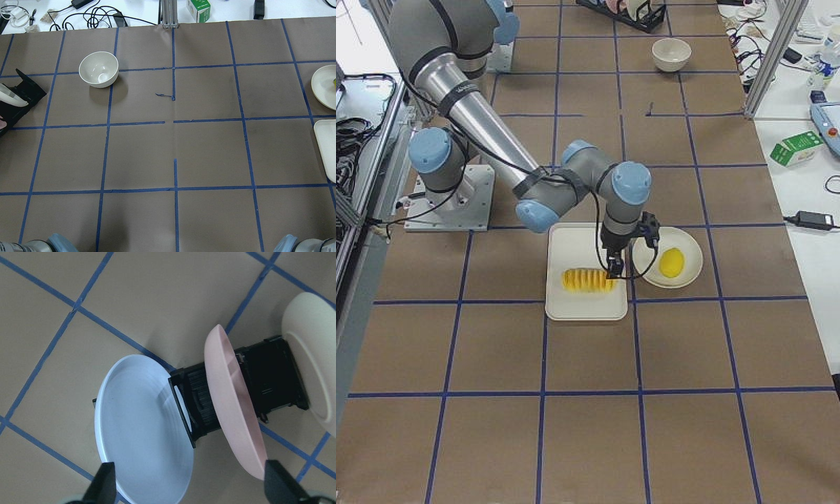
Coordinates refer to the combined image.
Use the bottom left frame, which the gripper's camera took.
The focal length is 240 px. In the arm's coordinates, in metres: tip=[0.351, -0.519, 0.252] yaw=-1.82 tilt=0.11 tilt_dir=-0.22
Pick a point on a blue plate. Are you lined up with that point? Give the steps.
Blue plate: pixel (141, 430)
Where the gripper would land: (179, 416)
Gap right in the image ≈ -0.052 m
Gap up in the image ≈ -0.013 m
Image right, in the arm's axes = (cos(yaw), sin(yaw)) = (cos(-1.82), sin(-1.82)) = (-0.247, -0.969)
Image up, in the arm's axes = (-sin(yaw), cos(yaw)) = (0.969, -0.247)
Move = gap right × image right + gap up × image up = -0.052 × (-0.247, -0.969) + (-0.013) × (0.969, -0.247) = (0.000, 0.054) m
New position = tip + move = (0.351, -0.519) + (0.000, 0.054) = (0.351, -0.465) m
Distance to move = √(0.000² + 0.054²) = 0.054 m
Lined up (within 0.02 m)? 0.054 ≥ 0.02, so no
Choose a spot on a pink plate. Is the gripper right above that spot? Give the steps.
Pink plate: pixel (231, 409)
Where the gripper would land: (179, 416)
Gap right in the image ≈ 0.048 m
Gap up in the image ≈ 0.026 m
Image right, in the arm's axes = (cos(yaw), sin(yaw)) = (cos(-1.82), sin(-1.82)) = (-0.247, -0.969)
Image up, in the arm's axes = (-sin(yaw), cos(yaw)) = (0.969, -0.247)
Move = gap right × image right + gap up × image up = 0.048 × (-0.247, -0.969) + 0.026 × (0.969, -0.247) = (0.013, -0.053) m
New position = tip + move = (0.351, -0.519) + (0.013, -0.053) = (0.364, -0.572) m
Distance to move = √(0.013² + (-0.053)²) = 0.055 m
Lined up (within 0.02 m)? 0.055 ≥ 0.02, so no
